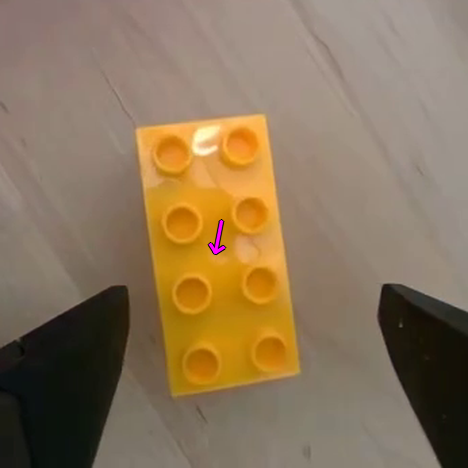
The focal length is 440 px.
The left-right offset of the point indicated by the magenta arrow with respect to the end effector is 1 cm left.
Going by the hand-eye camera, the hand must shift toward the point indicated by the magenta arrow up.
